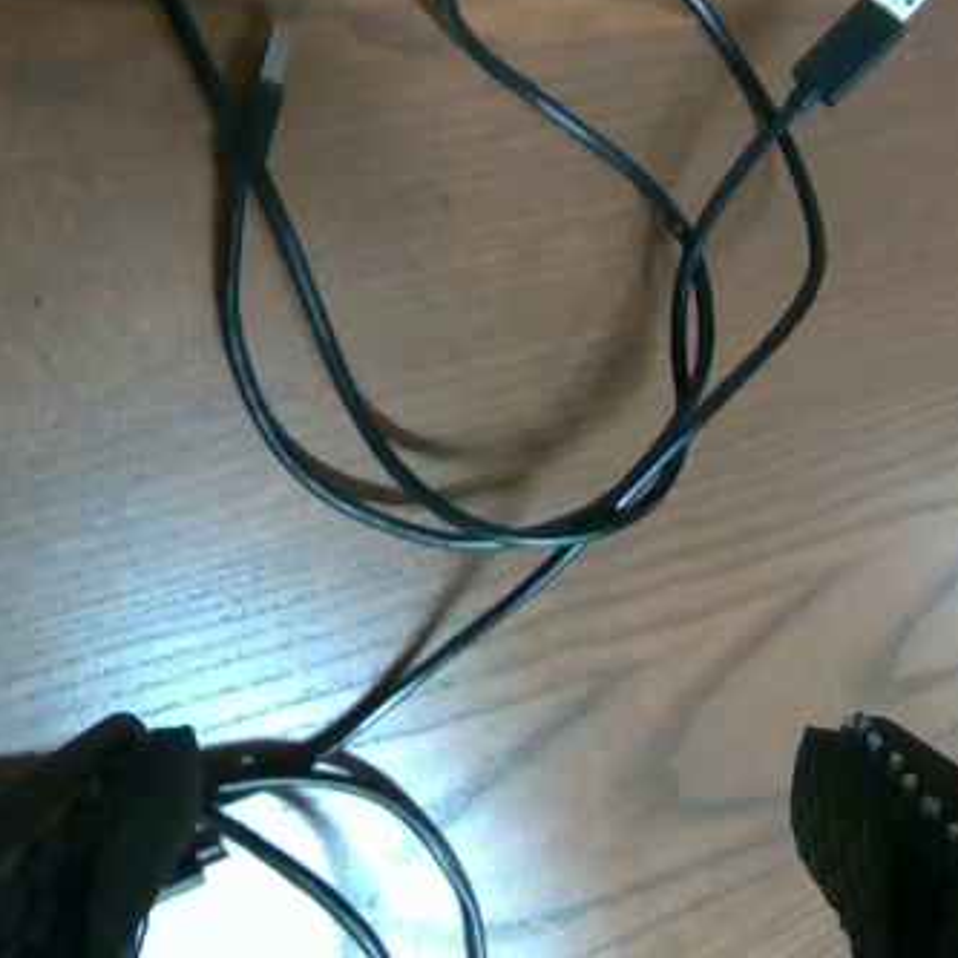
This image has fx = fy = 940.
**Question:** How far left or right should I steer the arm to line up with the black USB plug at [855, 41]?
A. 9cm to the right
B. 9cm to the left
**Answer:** A. 9cm to the right

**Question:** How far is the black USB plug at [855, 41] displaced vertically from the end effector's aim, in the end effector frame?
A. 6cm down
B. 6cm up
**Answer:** B. 6cm up

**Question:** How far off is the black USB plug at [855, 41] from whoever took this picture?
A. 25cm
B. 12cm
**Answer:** A. 25cm

